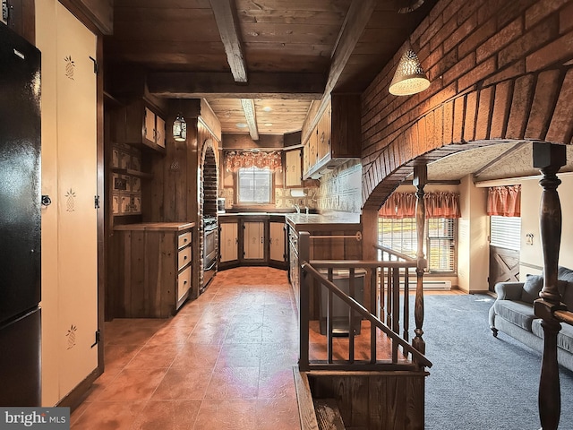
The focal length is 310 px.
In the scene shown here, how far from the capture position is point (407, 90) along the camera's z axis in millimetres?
1760

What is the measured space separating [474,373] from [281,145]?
4886mm

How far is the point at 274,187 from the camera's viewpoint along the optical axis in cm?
678

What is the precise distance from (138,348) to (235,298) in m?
1.48

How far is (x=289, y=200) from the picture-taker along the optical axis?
677cm

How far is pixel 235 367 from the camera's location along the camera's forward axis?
7.37 ft

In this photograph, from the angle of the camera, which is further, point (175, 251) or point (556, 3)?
point (175, 251)

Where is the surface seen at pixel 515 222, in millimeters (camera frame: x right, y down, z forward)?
(4061, 135, 5484)

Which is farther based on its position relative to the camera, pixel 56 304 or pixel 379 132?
pixel 379 132

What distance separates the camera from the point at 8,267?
1011mm

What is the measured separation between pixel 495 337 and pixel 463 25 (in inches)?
158

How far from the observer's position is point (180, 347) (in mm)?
2600

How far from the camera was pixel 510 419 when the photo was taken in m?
2.50

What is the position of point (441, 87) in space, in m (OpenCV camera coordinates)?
(0.86, -0.70, 1.71)

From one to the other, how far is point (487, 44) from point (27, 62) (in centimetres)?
181

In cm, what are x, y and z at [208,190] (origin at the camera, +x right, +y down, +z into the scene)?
(-136, -43, 536)

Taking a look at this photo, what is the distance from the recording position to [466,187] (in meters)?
6.09

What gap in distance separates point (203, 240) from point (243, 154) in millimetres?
2770

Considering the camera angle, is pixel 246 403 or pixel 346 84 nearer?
pixel 246 403

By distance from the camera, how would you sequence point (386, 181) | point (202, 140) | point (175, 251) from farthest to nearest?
point (202, 140)
point (175, 251)
point (386, 181)

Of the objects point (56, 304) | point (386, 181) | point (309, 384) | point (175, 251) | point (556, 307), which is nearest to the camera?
point (556, 307)

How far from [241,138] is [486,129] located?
216 inches

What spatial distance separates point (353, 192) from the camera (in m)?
3.62
